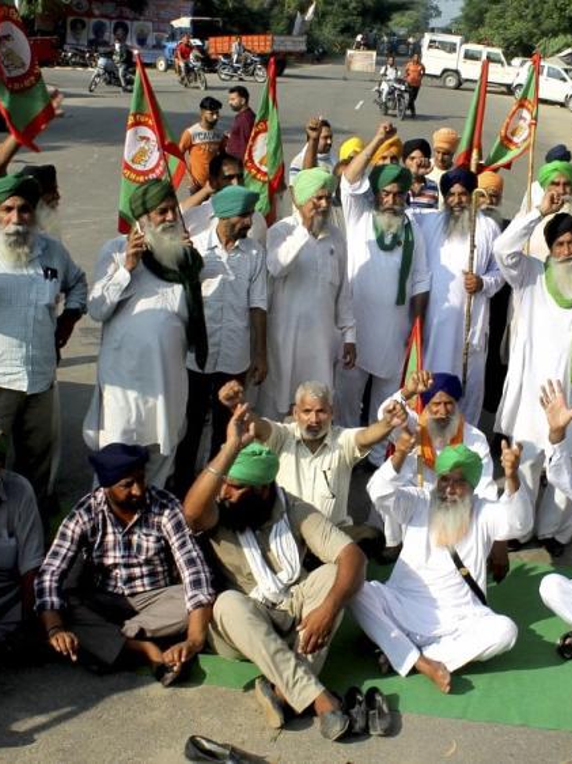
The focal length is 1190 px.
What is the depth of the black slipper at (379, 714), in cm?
449.2
